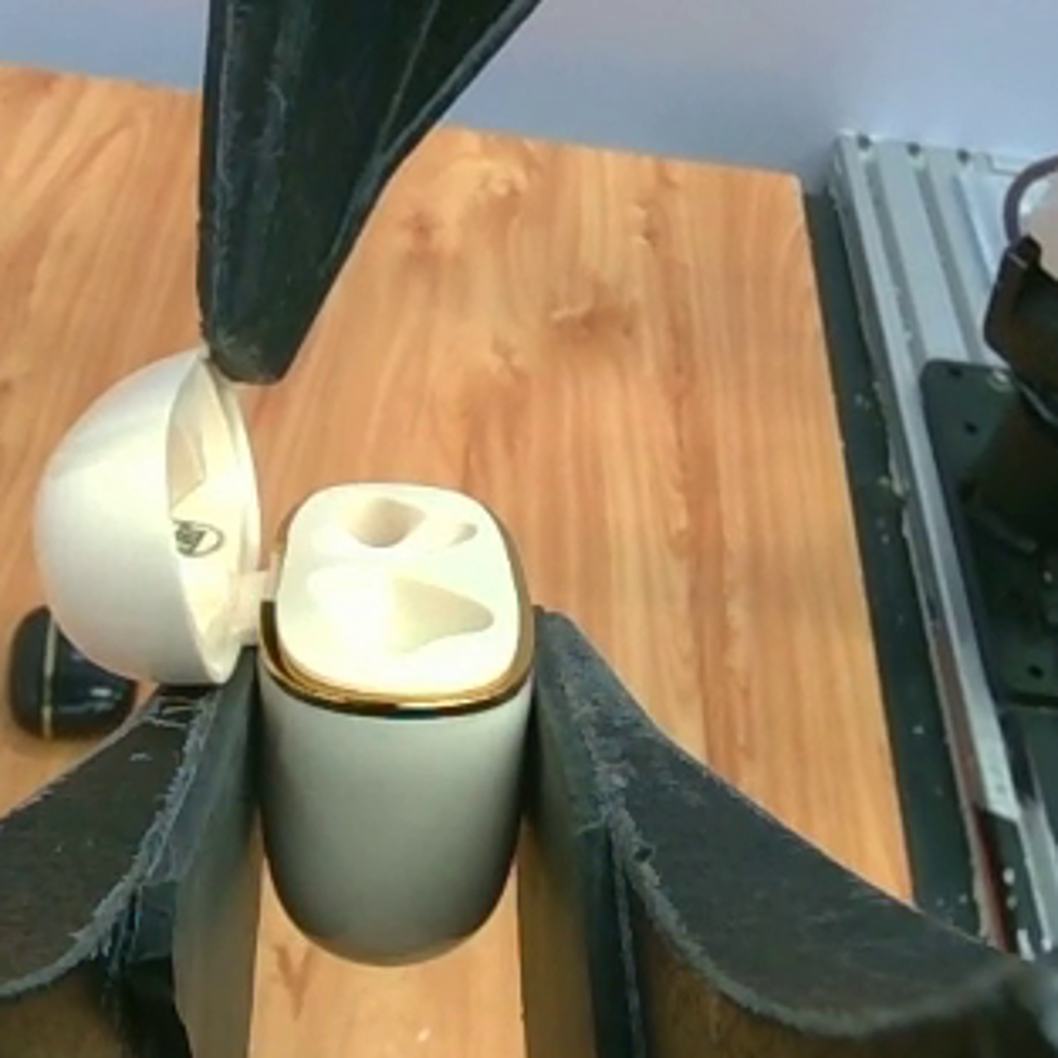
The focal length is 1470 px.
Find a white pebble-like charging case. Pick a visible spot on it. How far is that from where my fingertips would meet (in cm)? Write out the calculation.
Where the fingertips would meet: at (397, 638), depth ~ 14.9 cm
White pebble-like charging case: at (380, 613), depth ~ 11.2 cm
Ahead = object depth - fingertip depth = 11.2 - 14.9 = -3.7 cm
Right of the fingertips ~ -0.1 cm
Down from the fingertips ~ -0.6 cm
Distance = sqrt(ahead**2 + right**2 + down**2) = sqrt((-3.7)**2 + (-0.1)**2 + (-0.6)**2) = 3.7 cm
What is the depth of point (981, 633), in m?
0.578
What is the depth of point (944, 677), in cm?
56.8
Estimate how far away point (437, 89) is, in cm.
16.2
